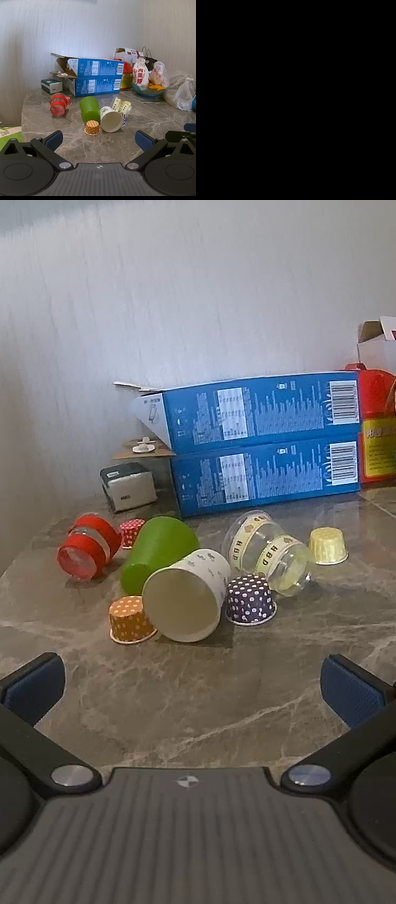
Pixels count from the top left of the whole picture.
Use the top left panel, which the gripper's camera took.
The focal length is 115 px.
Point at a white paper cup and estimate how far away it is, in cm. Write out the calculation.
Pixel: (111, 120)
Edge pixels: (100, 120), (122, 118)
Span in the image = √((122 - 100)² + (120 - 118)²) = 22 px
True span ≈ 6.8 cm
Distance from the camera = focal length · true span / span in the image = 115 · 6.8 / 22 = 35.5 cm
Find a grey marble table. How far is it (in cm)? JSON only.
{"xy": [114, 148], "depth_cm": 29.2}
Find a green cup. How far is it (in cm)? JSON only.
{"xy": [89, 109], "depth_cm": 37.6}
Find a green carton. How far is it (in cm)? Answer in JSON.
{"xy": [3, 137], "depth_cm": 33.1}
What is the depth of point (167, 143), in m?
0.08
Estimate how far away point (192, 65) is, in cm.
68.9
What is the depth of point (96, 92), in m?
0.66
